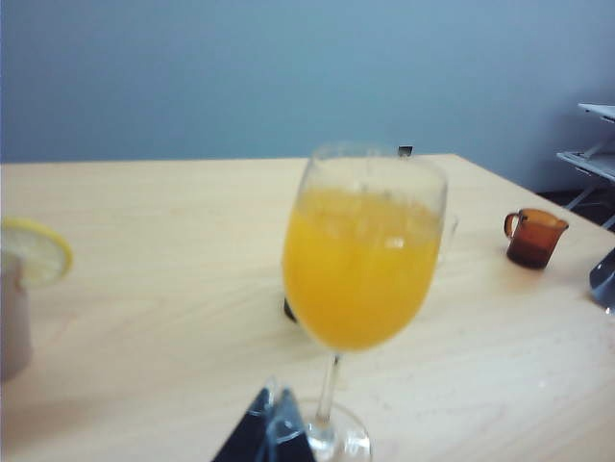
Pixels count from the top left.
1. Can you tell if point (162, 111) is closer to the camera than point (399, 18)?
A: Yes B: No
A
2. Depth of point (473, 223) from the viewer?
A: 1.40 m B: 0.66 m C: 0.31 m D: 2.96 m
B
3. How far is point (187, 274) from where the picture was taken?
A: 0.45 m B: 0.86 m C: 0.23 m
A
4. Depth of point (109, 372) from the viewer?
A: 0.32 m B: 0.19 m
A
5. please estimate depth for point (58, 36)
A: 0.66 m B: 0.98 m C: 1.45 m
C
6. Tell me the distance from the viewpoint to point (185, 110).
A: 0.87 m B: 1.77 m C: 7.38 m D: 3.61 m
B
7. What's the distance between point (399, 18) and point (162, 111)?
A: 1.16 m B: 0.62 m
A
